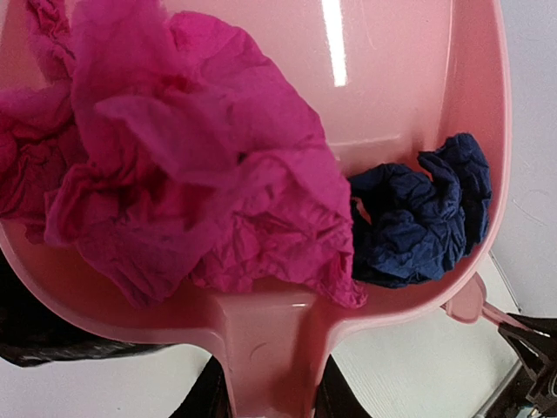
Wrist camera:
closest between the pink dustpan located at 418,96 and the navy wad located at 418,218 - the navy wad
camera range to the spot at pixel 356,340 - 418 millimeters
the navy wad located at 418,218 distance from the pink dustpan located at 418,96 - 47 millimeters
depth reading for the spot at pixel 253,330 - 69 millimeters
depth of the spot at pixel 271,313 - 71 millimeters
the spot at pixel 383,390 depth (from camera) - 382 millimeters
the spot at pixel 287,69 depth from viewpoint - 83 millimeters
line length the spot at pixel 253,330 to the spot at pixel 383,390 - 448 millimeters
